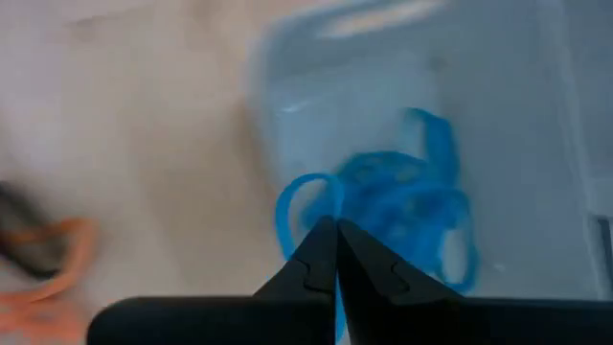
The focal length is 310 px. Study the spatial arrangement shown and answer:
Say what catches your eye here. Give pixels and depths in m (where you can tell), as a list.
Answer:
- blue rubber band (285, 203)
- basket (517, 144): 0.200 m

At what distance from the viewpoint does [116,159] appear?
0.558ft

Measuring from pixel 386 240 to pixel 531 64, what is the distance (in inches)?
6.55

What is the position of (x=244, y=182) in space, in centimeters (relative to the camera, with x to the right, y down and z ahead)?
(-3.9, 0.5, 18.9)

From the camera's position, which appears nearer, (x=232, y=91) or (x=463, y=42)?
(x=232, y=91)

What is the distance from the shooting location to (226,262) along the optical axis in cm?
19.0

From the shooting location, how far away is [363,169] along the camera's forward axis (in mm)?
197

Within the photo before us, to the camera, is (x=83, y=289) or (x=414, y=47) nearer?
(x=83, y=289)

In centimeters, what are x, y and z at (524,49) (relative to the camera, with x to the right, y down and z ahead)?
(15.4, -8.9, 21.9)

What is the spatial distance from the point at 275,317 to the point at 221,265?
16.6 cm

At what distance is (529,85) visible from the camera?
0.710ft

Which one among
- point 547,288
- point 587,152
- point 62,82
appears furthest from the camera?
point 587,152

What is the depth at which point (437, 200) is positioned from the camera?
0.198m

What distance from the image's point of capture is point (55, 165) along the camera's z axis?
0.163 m

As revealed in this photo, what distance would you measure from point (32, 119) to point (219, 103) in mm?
95

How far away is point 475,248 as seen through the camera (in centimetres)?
22.2

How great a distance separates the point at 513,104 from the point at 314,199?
0.151 meters

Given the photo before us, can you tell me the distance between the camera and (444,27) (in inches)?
8.19
